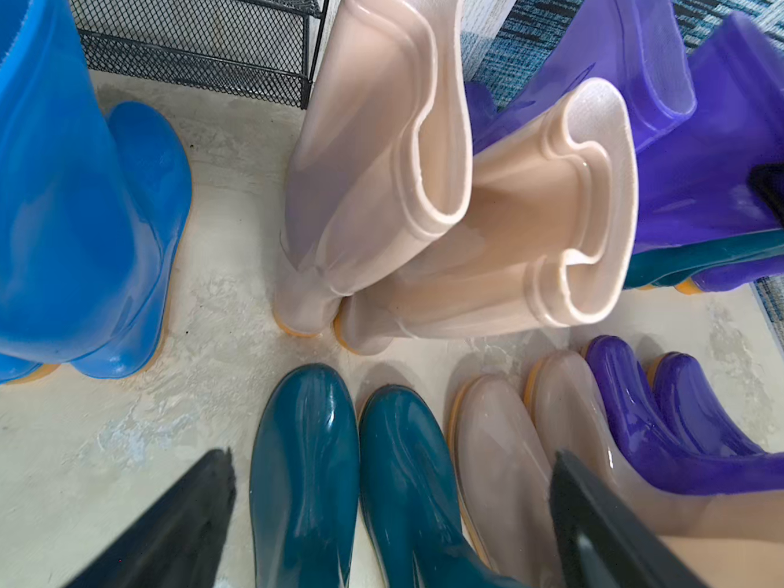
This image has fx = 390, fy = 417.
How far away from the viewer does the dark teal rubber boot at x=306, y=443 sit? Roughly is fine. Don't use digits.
eleven inches
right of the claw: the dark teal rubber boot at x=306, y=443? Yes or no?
no
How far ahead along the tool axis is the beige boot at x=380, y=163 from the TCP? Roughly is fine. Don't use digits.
four inches
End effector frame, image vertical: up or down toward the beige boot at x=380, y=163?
up
